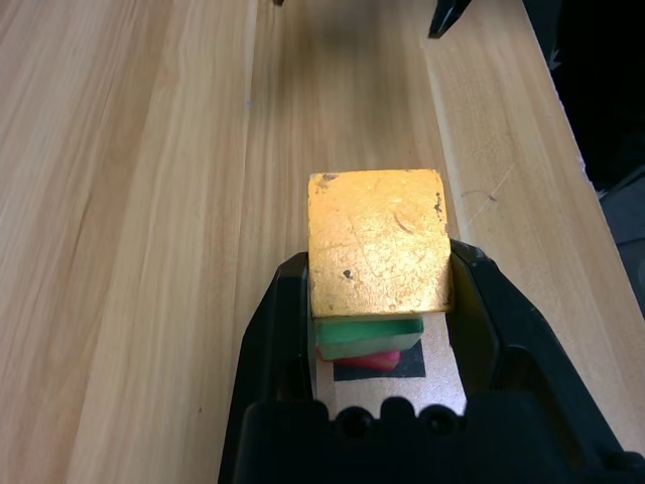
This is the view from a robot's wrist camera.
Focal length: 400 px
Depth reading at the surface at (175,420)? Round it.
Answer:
Around 0.21 metres.
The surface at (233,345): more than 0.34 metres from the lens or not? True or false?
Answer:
False.
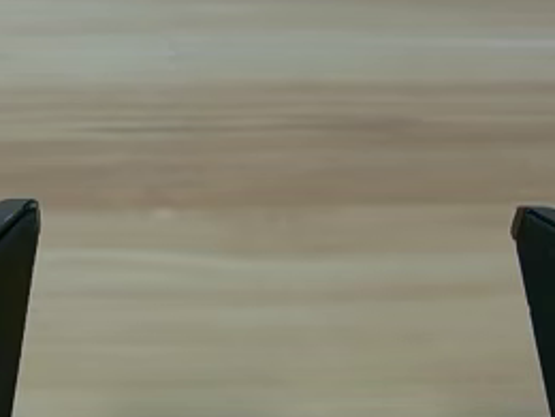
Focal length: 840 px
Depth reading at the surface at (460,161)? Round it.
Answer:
Around 0.26 metres.
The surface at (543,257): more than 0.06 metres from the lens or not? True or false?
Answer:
True.
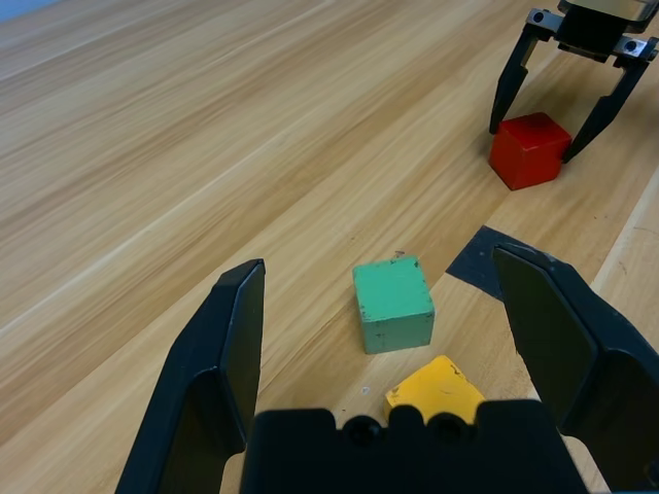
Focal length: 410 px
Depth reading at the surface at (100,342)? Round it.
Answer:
Around 0.27 metres.
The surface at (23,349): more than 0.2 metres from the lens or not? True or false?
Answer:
True.
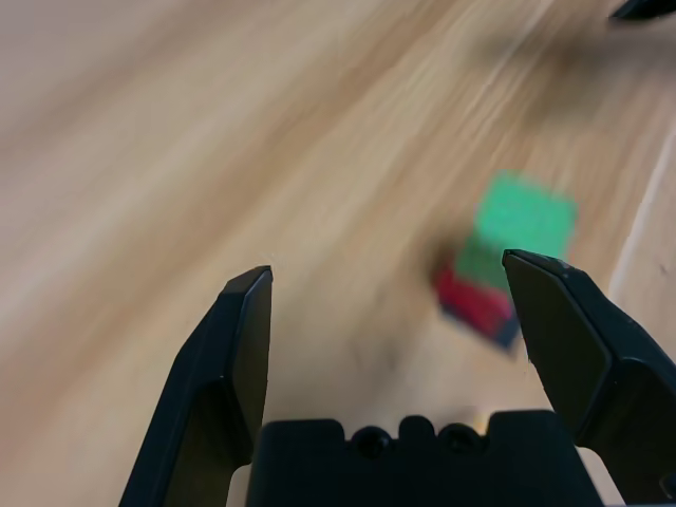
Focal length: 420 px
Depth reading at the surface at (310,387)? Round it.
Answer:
Around 0.22 metres.
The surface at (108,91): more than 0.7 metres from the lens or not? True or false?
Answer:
False.
